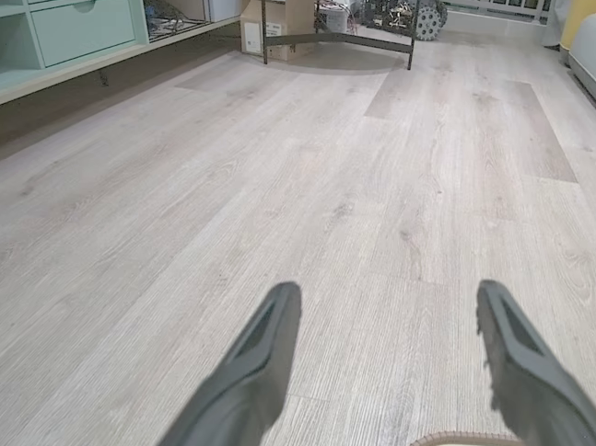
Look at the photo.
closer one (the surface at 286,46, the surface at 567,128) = The surface at 567,128.
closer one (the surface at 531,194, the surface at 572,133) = The surface at 531,194.
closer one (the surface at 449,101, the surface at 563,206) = The surface at 563,206.
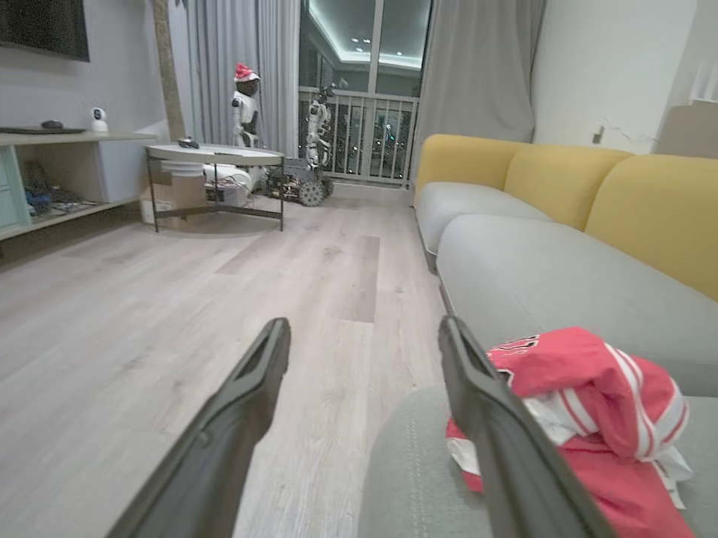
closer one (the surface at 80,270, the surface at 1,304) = The surface at 1,304.
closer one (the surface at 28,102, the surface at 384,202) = The surface at 28,102.
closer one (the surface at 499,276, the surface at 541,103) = The surface at 499,276.
